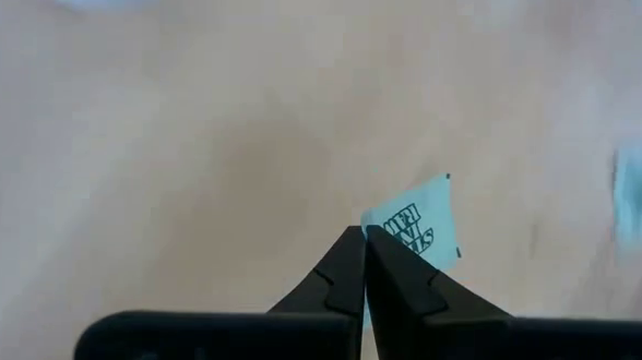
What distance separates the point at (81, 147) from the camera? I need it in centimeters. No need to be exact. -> Estimated at 17 centimeters.
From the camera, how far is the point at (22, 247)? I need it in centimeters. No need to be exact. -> I'd say 16 centimeters.
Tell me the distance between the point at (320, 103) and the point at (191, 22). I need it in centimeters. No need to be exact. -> Looks like 8 centimeters.
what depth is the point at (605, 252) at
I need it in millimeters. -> Its depth is about 249 millimeters.
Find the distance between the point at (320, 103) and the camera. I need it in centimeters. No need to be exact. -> Around 20 centimeters.
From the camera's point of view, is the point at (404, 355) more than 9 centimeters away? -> No
